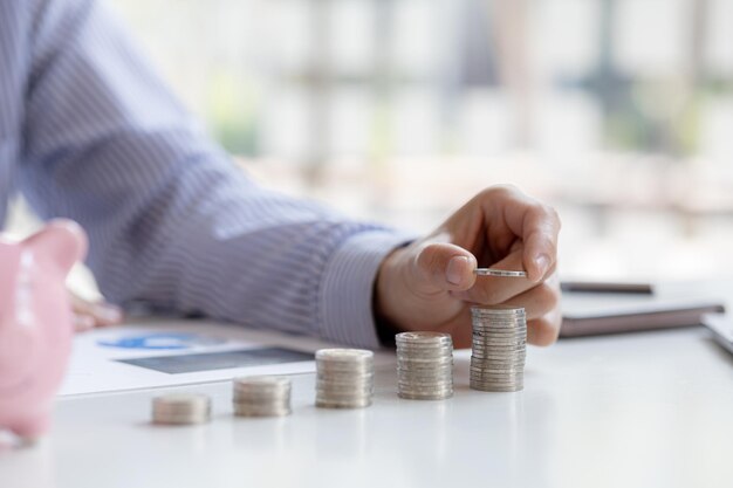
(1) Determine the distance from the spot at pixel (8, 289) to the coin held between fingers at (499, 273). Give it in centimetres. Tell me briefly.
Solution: Close to 23.6 cm.
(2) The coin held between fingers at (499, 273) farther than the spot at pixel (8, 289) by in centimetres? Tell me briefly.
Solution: The coin held between fingers at (499, 273) is 14.9 cm farther back.
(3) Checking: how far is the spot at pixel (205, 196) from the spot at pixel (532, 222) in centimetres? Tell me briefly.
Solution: Looks like 30.4 cm.
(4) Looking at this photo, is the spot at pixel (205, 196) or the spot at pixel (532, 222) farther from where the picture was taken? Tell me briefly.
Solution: My answer is the spot at pixel (205, 196).
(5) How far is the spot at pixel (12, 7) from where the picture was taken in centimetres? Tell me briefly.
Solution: Depth: 109.1 cm.
